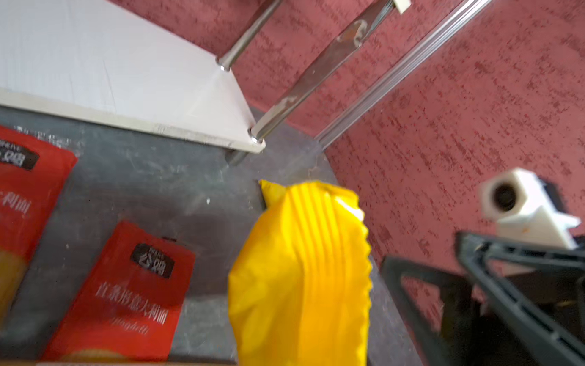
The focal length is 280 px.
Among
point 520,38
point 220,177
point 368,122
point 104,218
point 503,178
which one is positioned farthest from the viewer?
point 368,122

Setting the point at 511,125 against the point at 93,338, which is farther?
the point at 511,125

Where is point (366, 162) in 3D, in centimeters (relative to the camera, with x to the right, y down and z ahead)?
(21.6, -5.9, 82.8)

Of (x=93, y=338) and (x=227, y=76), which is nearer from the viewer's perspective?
(x=93, y=338)

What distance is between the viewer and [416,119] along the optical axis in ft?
2.468

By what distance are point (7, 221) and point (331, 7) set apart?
23.21 inches

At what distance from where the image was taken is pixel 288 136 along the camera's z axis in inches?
28.76

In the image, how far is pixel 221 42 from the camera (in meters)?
0.558

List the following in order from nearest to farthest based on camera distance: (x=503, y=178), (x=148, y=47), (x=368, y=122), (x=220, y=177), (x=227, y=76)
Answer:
(x=503, y=178), (x=148, y=47), (x=220, y=177), (x=227, y=76), (x=368, y=122)

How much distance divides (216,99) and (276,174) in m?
0.197

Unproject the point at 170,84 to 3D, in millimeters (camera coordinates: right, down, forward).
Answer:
(-161, -123, 377)

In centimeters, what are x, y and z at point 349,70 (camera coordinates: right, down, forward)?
(15.2, -28.2, 73.8)

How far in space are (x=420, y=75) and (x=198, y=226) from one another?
0.695 m

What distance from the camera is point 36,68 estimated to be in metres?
0.251

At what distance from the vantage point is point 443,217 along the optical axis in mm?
674

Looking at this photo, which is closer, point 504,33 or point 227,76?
point 227,76

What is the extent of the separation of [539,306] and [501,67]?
67.7 cm

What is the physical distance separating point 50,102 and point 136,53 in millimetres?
145

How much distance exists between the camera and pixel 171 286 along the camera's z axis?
283 mm

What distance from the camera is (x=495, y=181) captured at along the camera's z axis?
0.214 metres

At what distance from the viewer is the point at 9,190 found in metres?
0.225

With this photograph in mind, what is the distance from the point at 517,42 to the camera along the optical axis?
62.4cm

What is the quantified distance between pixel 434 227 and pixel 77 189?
0.686m
